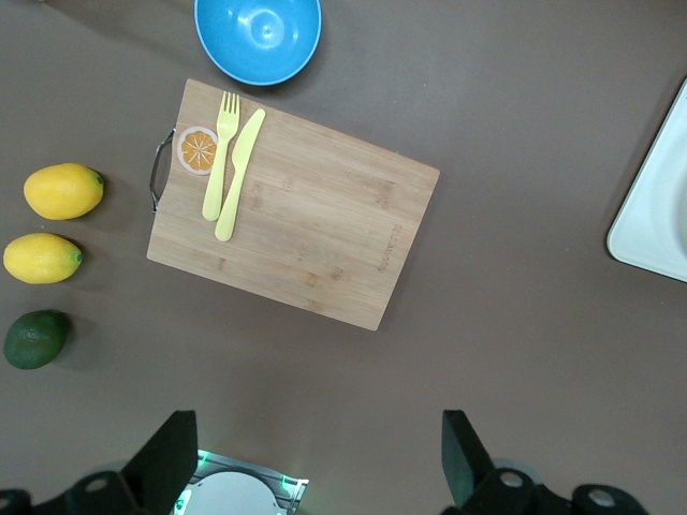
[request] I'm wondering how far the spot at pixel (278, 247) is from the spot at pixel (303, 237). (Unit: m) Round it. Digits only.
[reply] 0.04
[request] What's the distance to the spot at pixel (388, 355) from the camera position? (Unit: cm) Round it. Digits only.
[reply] 61
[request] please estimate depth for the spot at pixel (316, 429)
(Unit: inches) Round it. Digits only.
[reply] 25
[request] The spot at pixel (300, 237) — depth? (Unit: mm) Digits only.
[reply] 547
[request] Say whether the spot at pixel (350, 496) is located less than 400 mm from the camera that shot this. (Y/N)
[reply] N
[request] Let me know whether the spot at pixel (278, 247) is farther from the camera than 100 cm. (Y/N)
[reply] N
